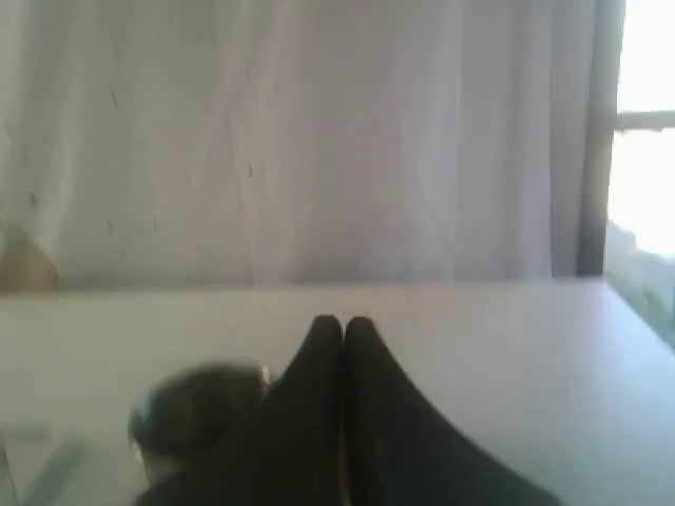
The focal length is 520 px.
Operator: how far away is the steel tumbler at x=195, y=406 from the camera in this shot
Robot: About 14.9 inches.
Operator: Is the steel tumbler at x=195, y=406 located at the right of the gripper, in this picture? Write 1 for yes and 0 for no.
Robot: 0
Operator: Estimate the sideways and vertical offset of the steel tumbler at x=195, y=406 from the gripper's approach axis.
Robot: 4.0 inches to the left / 7.0 inches down.
